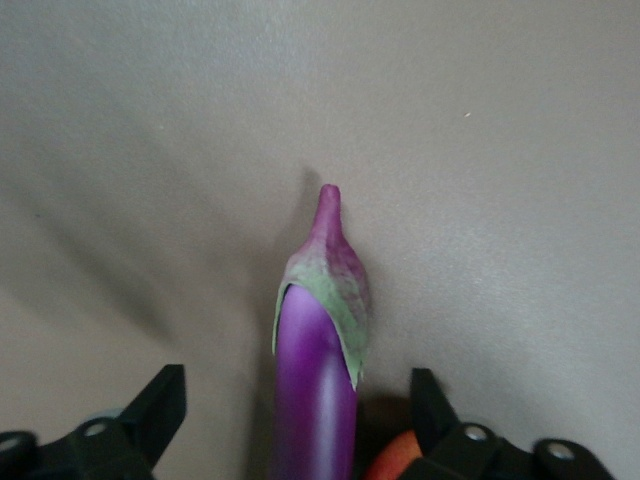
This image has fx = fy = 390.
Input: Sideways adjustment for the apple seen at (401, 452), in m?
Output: right: 0.04 m
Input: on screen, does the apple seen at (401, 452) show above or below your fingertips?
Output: below
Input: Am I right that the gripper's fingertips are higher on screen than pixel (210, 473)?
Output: yes
